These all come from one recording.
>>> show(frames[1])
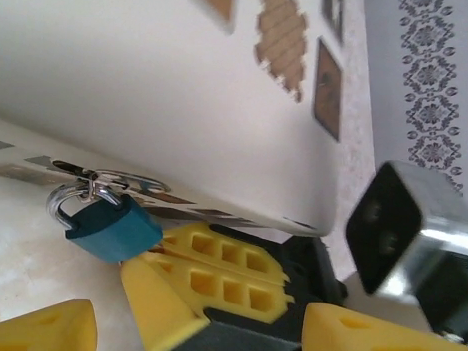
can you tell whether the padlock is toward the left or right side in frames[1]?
Left.
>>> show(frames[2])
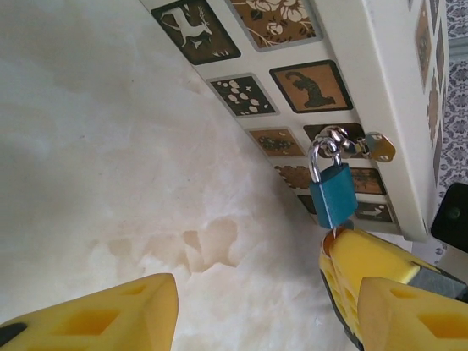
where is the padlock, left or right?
Right.
